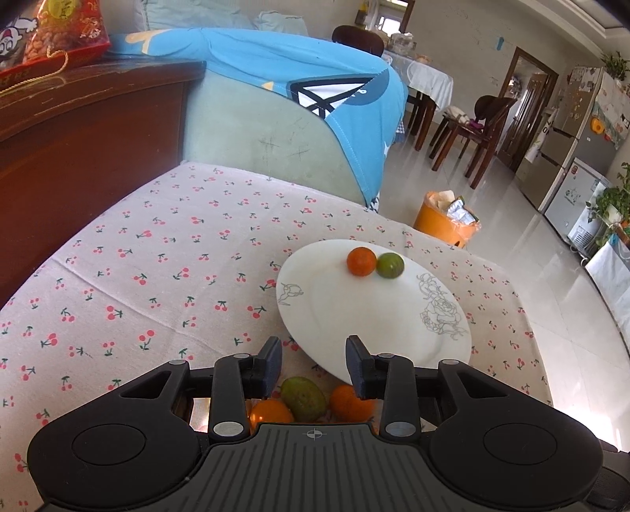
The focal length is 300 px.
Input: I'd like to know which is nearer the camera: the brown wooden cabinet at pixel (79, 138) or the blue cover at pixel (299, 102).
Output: brown wooden cabinet
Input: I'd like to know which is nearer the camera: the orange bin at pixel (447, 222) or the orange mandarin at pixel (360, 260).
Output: orange mandarin
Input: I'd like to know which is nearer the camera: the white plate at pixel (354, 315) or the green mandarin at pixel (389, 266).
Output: white plate
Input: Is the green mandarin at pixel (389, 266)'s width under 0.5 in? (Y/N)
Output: N.
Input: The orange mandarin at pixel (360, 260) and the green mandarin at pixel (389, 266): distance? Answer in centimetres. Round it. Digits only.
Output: 4
